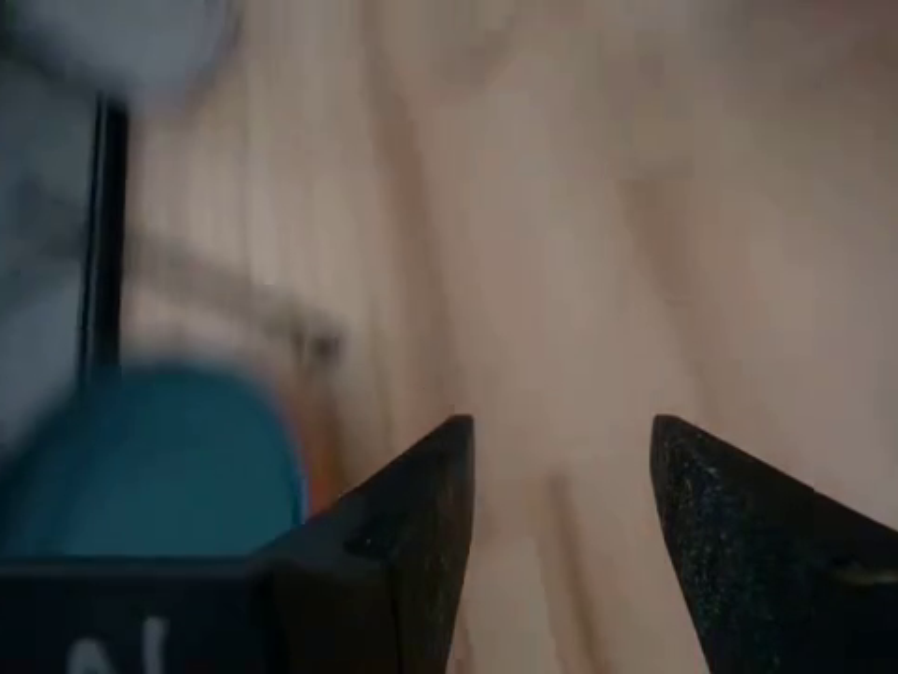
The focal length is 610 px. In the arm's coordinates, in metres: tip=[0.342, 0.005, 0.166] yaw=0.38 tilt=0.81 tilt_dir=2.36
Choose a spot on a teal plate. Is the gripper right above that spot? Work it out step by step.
Teal plate: at (130, 459)
Going straight down, the gripper lands at: (704, 524)
Error right in the image ≈ -0.255 m
Error up in the image ≈ 0.033 m
Image right, in the arm's axes = (cos(yaw), sin(yaw)) = (cos(0.38), sin(0.38)) = (0.929, 0.371)
Image up, in the arm's axes = (-sin(yaw), cos(yaw)) = (-0.371, 0.929)
Move = error right · image right + error up · image up = -0.255 · (0.929, 0.371) + 0.033 · (-0.371, 0.929) = (-0.249, -0.064) m
Target = tip + move = (0.342, 0.005) + (-0.249, -0.064) = (0.093, -0.059) m
Length of the move = √((-0.249)² + (-0.064)²) = 0.257 m
Lined up (within 0.02 m)? 0.257 ≥ 0.02, so no
